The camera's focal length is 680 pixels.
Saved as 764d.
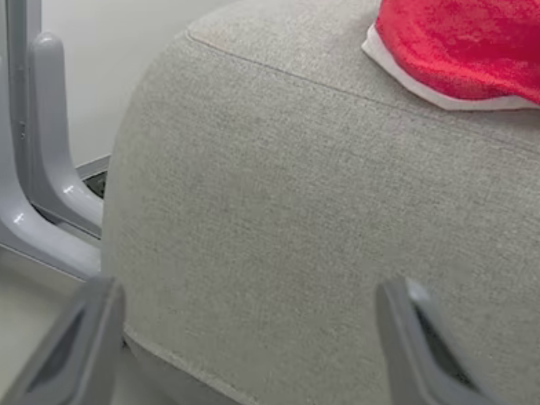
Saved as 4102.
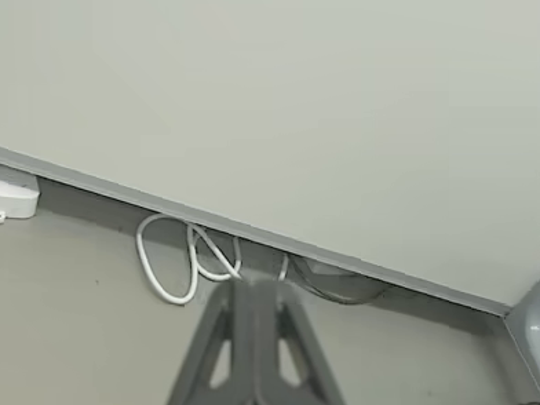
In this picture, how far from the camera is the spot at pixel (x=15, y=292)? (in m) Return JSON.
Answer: {"answer_m": 0.690}
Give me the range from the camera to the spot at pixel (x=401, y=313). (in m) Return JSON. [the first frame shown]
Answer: {"answer_m": 0.092}
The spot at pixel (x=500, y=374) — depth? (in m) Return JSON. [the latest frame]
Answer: {"answer_m": 0.935}
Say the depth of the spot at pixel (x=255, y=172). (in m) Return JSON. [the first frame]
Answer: {"answer_m": 0.384}
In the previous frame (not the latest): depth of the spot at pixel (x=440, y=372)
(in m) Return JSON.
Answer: {"answer_m": 0.080}
